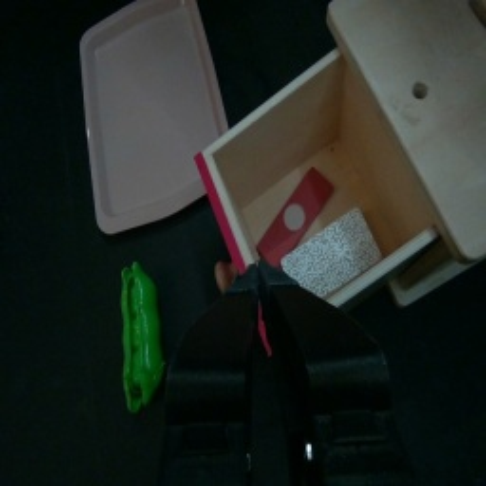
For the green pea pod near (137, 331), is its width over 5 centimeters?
No.
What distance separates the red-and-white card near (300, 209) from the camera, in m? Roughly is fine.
0.27 meters.
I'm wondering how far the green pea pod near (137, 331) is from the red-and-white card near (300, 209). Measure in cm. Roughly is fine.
16 centimeters.
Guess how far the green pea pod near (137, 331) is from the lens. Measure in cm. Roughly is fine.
24 centimeters.
